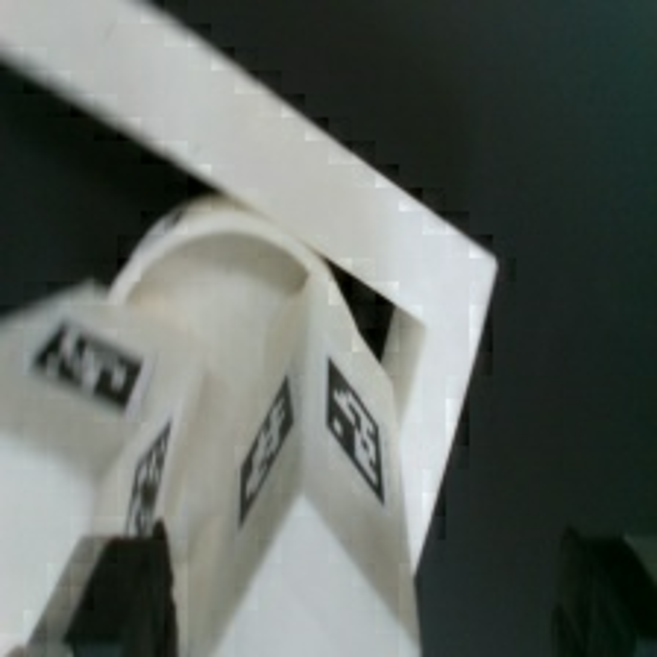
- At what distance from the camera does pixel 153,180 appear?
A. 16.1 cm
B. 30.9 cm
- A. 16.1 cm
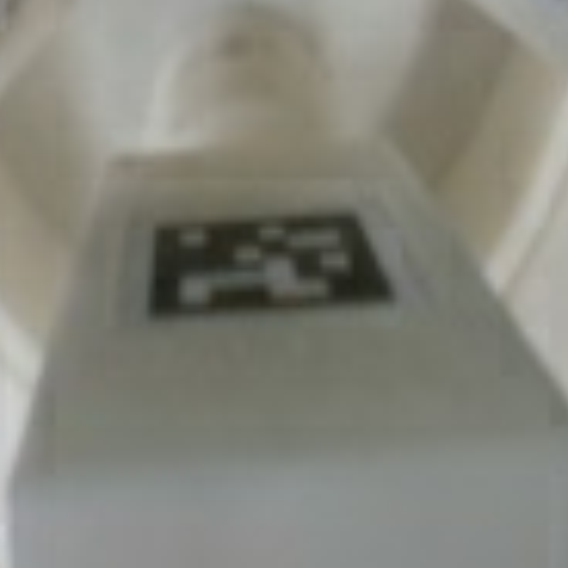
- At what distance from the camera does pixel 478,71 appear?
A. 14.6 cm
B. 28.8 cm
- A. 14.6 cm
